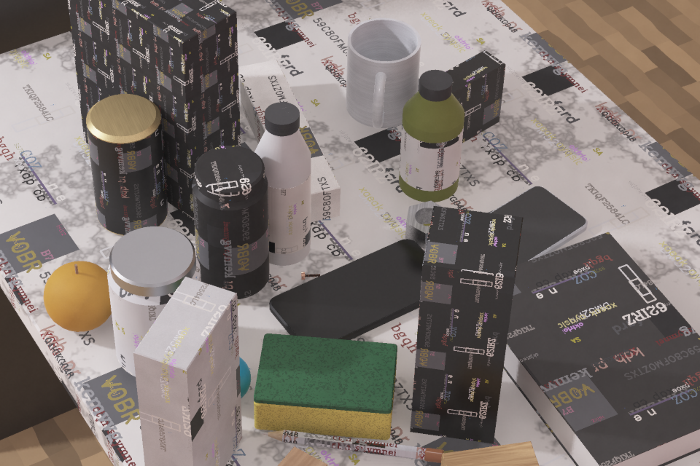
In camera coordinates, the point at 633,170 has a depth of 1.62m.
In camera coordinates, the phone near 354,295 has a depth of 1.48m.
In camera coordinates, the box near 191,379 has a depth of 1.21m.
